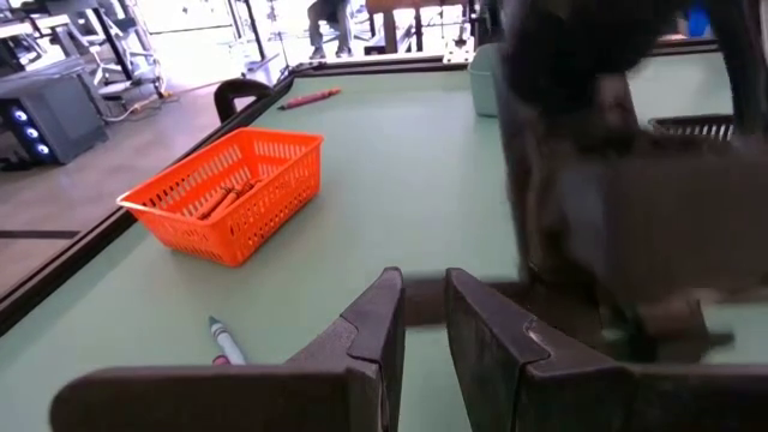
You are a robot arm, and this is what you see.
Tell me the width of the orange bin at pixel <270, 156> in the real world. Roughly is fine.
0.17 m wide.
